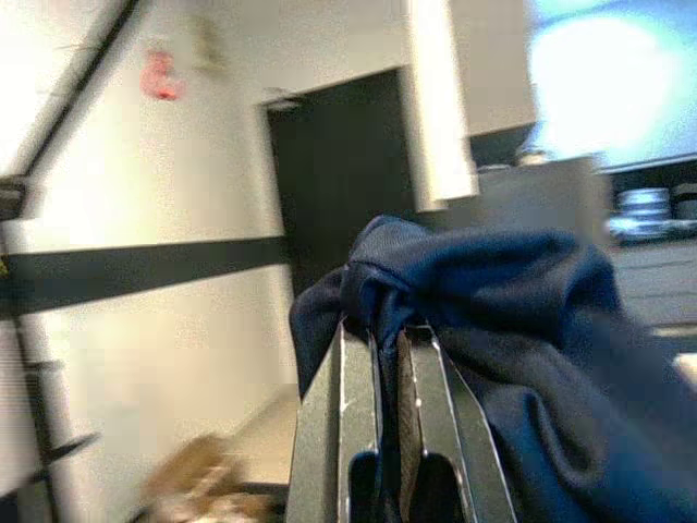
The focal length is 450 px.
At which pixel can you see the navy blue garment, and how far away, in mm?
[512,316], 98 mm

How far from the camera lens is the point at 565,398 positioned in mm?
86

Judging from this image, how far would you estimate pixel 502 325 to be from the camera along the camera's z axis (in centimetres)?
10.2

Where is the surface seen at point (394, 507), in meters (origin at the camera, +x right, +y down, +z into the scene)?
(0.006, 0.038, 0.067)

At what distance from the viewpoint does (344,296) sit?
94mm

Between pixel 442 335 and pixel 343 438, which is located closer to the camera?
pixel 343 438

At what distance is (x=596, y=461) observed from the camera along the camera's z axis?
0.264ft

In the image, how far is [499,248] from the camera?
0.099m

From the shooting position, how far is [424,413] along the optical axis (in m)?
0.074

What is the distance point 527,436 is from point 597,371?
0.090ft

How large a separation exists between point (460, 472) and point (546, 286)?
0.050m

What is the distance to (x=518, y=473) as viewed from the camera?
0.077 meters

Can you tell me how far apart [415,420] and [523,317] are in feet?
0.126

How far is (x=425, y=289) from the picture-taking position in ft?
0.326

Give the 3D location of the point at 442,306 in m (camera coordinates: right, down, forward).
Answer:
(0.020, 0.011, 0.101)
